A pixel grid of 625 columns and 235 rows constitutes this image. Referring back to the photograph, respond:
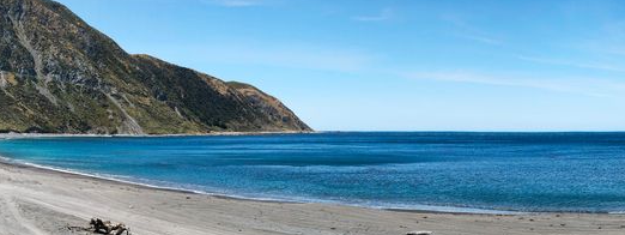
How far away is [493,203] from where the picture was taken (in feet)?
125

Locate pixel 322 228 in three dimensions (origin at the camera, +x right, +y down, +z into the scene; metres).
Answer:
(0.37, 4.56, 25.33)

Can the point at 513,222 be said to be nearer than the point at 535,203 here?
Yes

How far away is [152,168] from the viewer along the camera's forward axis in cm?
6313

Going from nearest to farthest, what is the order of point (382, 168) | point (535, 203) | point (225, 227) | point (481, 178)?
point (225, 227), point (535, 203), point (481, 178), point (382, 168)

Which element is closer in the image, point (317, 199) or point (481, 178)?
point (317, 199)

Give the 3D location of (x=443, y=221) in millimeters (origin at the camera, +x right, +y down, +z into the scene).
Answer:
(5815, 4652, 28064)

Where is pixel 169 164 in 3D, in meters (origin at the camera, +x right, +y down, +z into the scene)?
(-16.75, 5.53, 70.17)

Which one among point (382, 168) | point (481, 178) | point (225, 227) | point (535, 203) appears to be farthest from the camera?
point (382, 168)

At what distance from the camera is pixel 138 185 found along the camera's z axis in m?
42.8

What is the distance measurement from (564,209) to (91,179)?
107 feet

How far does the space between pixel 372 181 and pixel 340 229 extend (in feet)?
90.4

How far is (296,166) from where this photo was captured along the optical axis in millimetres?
73192

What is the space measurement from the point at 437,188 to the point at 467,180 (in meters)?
8.43

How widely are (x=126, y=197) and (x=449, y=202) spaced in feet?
63.6

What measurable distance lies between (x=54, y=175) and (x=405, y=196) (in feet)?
87.5

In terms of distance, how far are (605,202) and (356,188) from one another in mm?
16221

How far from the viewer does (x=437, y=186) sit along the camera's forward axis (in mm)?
48496

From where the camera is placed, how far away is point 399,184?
50.3 m

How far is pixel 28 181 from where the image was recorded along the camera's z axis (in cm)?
3765

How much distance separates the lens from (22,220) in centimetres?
2246

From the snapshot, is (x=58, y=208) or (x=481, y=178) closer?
(x=58, y=208)

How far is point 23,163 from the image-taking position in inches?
2361
